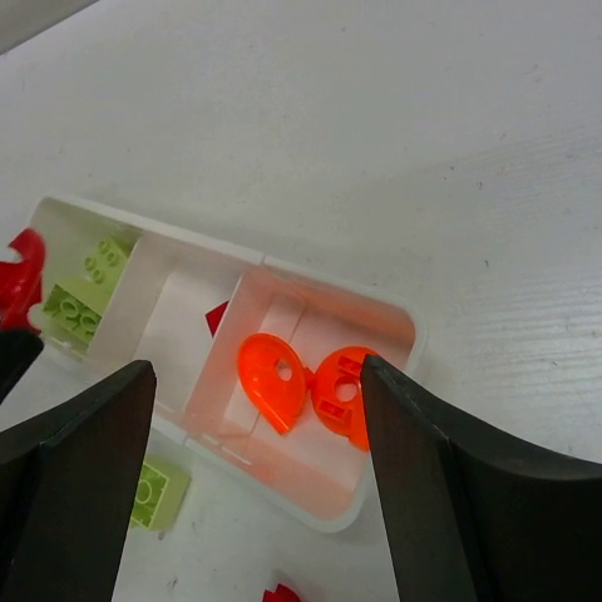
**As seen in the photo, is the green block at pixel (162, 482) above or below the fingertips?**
Below.

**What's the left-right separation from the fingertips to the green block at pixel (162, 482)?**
Left 2.4 in.

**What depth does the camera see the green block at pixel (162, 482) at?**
About 11.3 in.

